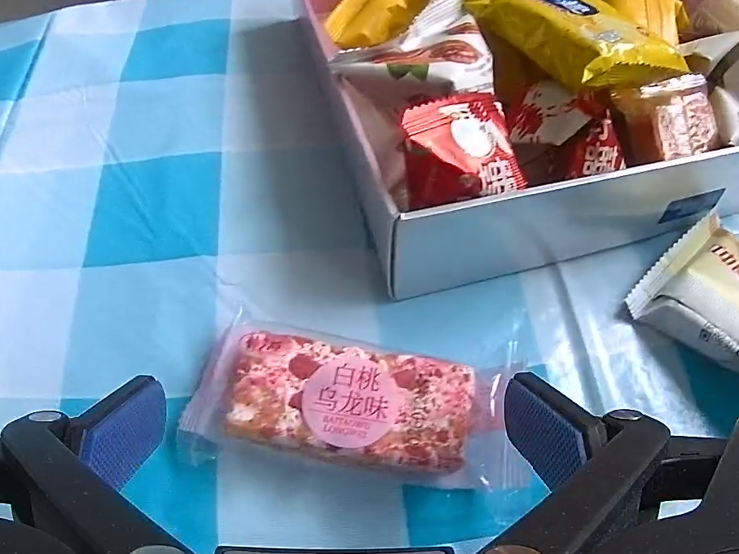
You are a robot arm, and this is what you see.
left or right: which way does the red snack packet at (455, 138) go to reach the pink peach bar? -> left
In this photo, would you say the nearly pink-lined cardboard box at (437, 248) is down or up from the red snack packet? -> down
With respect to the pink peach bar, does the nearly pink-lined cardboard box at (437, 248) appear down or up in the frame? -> up
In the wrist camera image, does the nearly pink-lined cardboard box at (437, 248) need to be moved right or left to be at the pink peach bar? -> left
